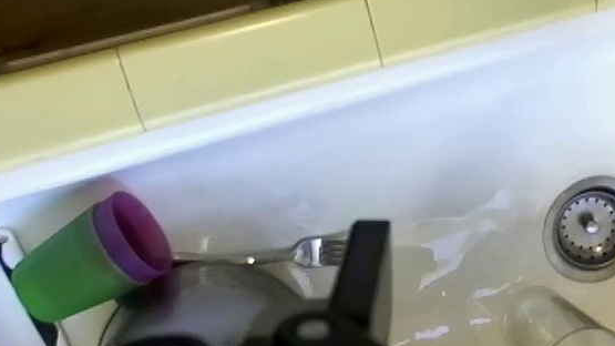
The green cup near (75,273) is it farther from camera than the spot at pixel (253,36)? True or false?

True

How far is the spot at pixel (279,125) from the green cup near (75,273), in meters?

roughly 0.199 m

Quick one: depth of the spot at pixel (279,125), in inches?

It's 28.4 in away.

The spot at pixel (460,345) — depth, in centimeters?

That's 79.5 cm.

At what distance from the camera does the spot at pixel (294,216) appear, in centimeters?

It's 74.4 cm away.

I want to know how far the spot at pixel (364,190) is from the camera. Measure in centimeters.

Roughly 74.5 cm.

